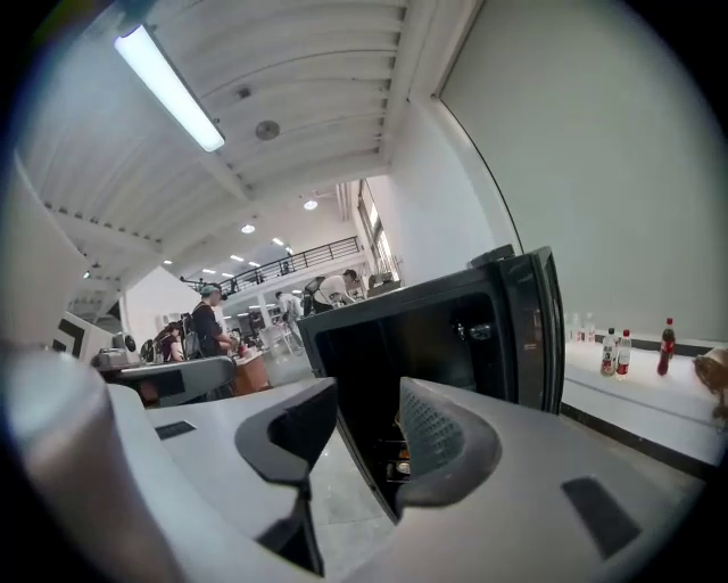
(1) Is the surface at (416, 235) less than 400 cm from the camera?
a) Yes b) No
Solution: a) Yes
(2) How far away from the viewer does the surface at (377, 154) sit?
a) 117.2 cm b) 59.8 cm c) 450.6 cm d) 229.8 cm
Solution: d) 229.8 cm
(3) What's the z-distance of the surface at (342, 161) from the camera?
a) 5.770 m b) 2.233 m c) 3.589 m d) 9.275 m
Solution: b) 2.233 m
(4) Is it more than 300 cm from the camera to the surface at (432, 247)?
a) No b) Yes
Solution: a) No
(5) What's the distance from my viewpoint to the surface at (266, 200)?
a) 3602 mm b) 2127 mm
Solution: b) 2127 mm
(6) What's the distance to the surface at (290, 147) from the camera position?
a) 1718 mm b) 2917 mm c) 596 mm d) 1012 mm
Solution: a) 1718 mm
